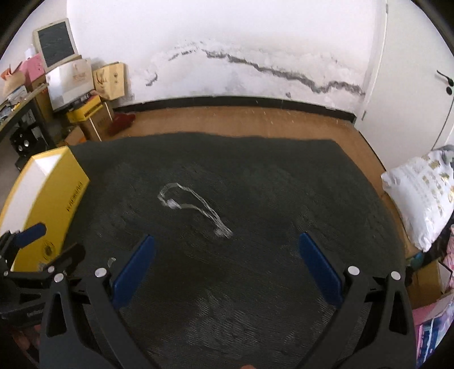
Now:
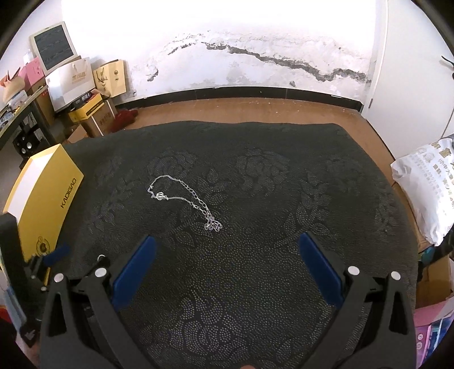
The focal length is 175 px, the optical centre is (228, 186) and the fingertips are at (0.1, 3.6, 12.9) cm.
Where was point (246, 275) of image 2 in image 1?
[254, 276]
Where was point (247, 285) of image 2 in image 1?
[254, 284]
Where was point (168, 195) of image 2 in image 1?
[180, 204]
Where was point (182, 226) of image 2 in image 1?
[194, 232]
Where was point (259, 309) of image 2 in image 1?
[266, 306]
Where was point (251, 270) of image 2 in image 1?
[258, 271]
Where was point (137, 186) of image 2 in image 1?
[148, 194]
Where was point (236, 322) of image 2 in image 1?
[247, 317]
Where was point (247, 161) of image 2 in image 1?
[252, 173]
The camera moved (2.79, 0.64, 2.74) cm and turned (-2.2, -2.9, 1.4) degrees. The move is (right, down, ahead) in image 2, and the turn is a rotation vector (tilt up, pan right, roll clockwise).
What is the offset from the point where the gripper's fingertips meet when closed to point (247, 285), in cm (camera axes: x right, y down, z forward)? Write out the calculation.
Match in image 1: (254, 284)
Lens distortion: too large to triangulate
Depth ≈ 17.8 cm
Right of the camera ≈ 2.2 cm
Down from the camera ≈ 11.6 cm
From the fingertips = (right, down, depth) - fingertips = (2.2, 11.6, 17.8) - (0.1, 3.6, 12.9) = (2.1, 8.0, 4.9) cm
Between the fingers? no
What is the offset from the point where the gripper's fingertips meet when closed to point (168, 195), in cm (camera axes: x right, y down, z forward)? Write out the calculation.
Match in image 1: (180, 204)
Lens distortion: small
With the camera's turn undone = (180, 204) rotated by (2.2, 2.9, -1.4) degrees = (190, 198)
Shift in x = 190 - 168 = 22 px
Pixels from centre = 190 - 228 = -38 px
Depth = (focal length × move right - pixels from centre × move ahead) / shift = (175 × 2.79 - (-38) × 2.74) / 22 = (488.25 - (-104.12)) / 22 = 592.37 / 22 = 26.9 cm
Right of the camera ≈ -9.7 cm
Down from the camera ≈ 1.4 cm
From the fingertips = (right, down, depth) - fingertips = (-9.7, 1.4, 26.9) - (0.1, 3.6, 12.9) = (-9.8, -2.2, 14.0) cm
Between the fingers? no
